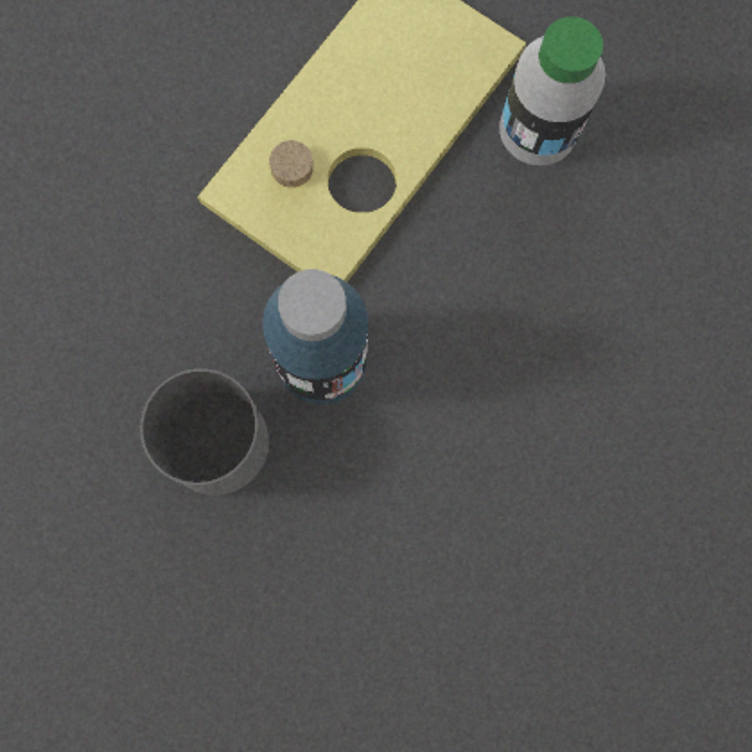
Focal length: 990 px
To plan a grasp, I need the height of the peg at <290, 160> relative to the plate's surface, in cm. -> About 1.0 cm
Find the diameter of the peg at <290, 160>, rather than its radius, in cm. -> About 2.5 cm
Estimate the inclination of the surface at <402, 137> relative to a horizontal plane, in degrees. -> About 0°
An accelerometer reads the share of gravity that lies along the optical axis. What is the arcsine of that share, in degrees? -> About 79°
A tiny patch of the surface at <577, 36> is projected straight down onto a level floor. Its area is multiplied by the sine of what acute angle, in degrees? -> About 90°
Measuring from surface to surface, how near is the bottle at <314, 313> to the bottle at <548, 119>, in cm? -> About 14.2 cm
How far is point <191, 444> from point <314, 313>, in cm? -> About 14.6 cm
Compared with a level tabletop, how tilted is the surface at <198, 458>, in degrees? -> About 0°
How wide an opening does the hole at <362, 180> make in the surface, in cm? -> About 4.0 cm
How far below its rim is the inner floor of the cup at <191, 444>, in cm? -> About 5.8 cm
